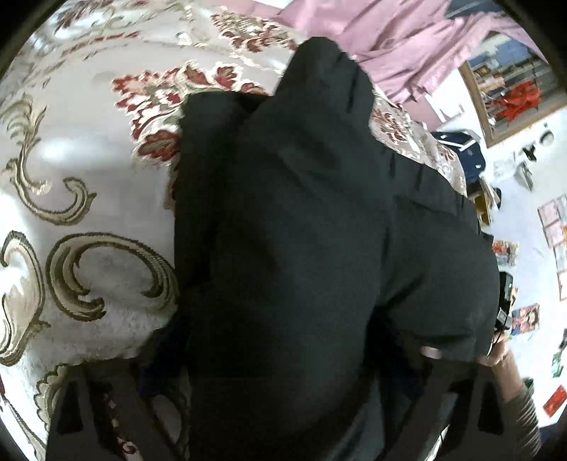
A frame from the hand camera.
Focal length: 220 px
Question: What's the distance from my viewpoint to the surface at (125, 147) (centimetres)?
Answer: 8.6 cm.

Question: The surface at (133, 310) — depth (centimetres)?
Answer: 7.5 cm.

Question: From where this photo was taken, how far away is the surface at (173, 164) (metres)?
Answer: 0.107 m.

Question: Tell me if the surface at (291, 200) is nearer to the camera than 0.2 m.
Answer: Yes.

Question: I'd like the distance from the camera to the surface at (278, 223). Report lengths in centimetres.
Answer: 8.0 cm.

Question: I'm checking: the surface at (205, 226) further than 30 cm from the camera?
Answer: No.

